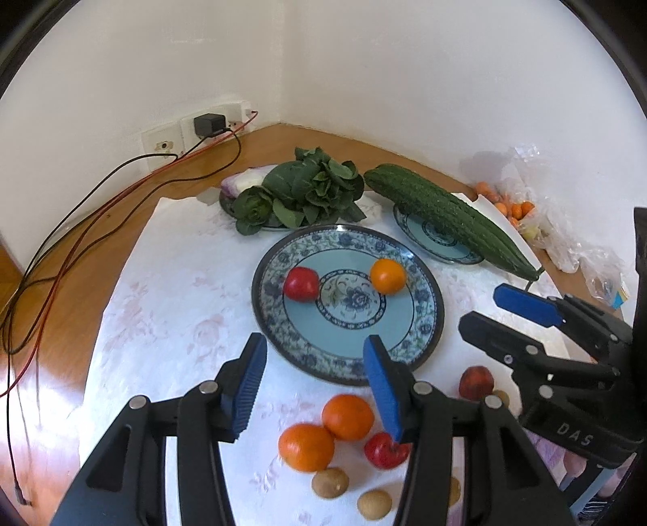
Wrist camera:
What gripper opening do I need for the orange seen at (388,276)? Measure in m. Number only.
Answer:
0.035
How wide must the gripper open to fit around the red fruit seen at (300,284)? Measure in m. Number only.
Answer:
0.029
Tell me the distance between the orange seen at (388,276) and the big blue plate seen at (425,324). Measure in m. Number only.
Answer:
0.056
